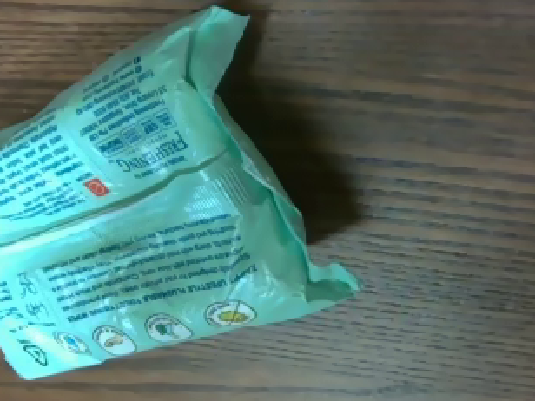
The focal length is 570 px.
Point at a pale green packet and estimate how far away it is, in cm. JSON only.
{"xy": [103, 221], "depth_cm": 13.9}
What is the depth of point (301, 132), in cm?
14.2
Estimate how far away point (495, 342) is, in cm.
15.9
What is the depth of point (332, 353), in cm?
17.4
